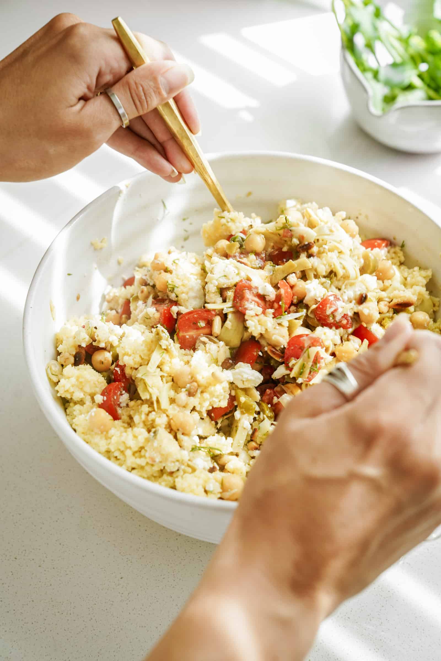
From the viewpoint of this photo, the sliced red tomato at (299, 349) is 46 centimeters away.
